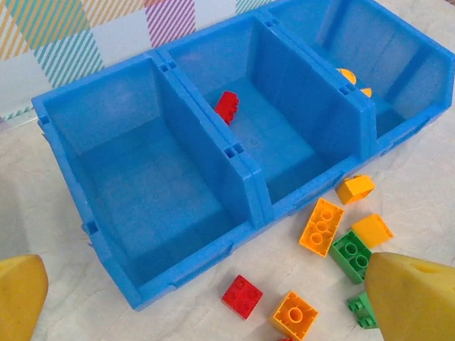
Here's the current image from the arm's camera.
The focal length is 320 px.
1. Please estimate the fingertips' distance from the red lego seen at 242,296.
10.4in.
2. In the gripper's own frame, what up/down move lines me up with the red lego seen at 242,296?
8.1in down.
